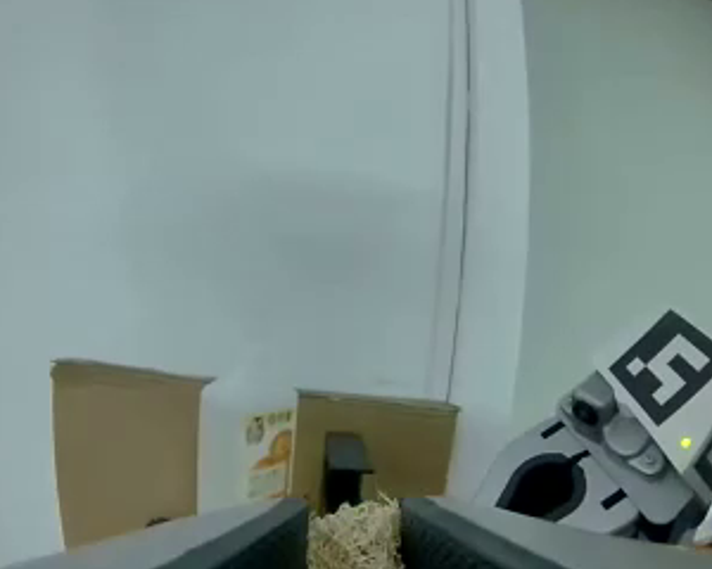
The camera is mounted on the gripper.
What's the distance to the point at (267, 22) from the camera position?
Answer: It's 0.557 metres away.
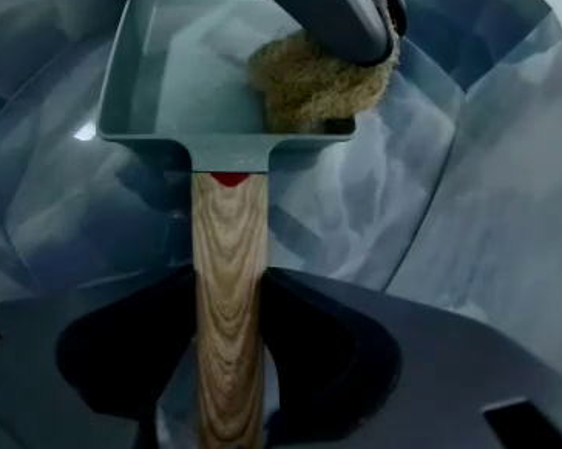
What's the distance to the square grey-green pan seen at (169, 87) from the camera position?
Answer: It's 0.141 metres away.
